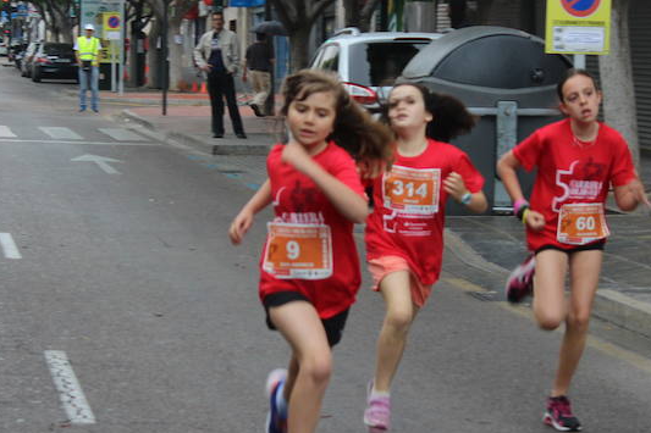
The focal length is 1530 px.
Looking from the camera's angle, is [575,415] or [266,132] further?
[266,132]

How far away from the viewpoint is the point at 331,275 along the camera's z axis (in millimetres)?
5236

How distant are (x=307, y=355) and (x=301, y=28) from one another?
22.3m

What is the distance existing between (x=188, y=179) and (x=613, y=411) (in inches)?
455

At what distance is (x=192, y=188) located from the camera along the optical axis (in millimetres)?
17138

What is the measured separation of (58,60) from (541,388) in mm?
48866

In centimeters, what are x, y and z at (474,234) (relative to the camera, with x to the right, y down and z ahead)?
(128, 16, 1309)

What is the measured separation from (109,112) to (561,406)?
27.9 m

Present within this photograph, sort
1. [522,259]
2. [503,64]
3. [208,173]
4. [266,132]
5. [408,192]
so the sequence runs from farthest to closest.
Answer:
[266,132] → [208,173] → [503,64] → [522,259] → [408,192]

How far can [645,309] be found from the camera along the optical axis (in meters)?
9.13

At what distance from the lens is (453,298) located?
406 inches

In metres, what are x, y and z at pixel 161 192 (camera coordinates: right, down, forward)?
(-1.76, -0.26, 16.57)

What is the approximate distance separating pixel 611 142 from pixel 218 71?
1793 cm

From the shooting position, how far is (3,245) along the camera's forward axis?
39.6 feet

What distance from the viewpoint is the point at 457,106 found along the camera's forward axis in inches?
261

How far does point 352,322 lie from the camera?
928 cm

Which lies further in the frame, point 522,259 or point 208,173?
point 208,173

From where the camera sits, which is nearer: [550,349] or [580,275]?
[580,275]

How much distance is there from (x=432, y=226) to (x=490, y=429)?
935 mm

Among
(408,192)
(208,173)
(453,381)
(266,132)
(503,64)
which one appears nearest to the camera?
(408,192)

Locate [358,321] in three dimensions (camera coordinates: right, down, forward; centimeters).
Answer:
(20, 64, 932)

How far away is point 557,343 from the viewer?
8.79 m

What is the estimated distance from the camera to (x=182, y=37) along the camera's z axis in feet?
182
